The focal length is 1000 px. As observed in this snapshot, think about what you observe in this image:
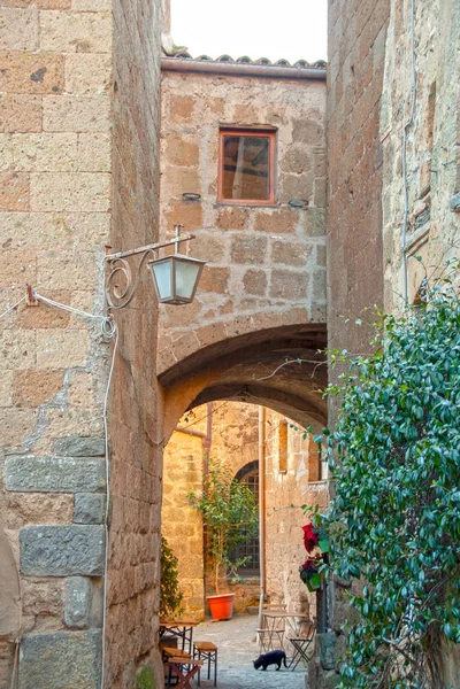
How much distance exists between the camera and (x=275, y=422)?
54.4ft

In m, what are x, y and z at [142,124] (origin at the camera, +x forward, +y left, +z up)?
(7.27, 0.64, 1.59)

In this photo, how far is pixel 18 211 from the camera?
5402mm

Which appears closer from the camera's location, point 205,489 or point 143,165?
point 143,165

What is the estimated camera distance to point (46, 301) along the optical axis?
5309mm

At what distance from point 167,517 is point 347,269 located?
1115 cm

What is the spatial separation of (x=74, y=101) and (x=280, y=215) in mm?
3740

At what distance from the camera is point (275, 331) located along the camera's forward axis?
9.01 metres

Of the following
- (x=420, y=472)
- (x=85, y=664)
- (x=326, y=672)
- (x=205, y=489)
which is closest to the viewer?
(x=420, y=472)

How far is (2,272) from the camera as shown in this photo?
5355 millimetres

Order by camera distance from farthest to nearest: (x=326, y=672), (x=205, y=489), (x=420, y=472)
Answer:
(x=205, y=489) > (x=326, y=672) > (x=420, y=472)

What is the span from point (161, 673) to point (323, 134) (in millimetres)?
4878

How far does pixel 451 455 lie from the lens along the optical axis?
388cm

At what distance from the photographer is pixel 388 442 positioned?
14.1ft

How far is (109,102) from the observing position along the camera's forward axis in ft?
18.0

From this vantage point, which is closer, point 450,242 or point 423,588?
point 423,588

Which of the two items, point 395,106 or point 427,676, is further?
point 395,106

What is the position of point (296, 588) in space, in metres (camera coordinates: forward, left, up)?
(14.55, -0.96, -3.54)

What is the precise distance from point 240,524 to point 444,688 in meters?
14.3

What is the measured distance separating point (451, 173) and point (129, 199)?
2.09 metres

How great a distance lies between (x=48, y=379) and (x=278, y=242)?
4.08m

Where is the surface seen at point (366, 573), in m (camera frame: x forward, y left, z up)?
(4.55, -0.62, -1.04)

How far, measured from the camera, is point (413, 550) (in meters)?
4.24
